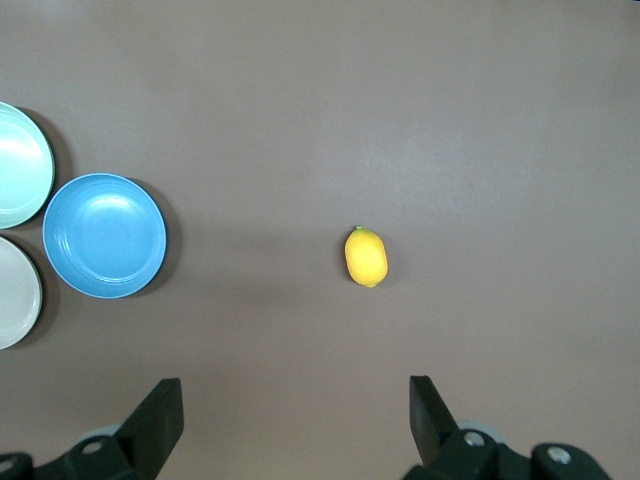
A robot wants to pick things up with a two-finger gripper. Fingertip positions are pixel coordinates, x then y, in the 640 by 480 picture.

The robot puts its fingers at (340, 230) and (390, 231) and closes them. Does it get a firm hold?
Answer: No

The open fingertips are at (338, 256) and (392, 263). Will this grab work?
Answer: Yes

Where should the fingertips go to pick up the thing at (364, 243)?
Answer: [[339, 258], [391, 255]]

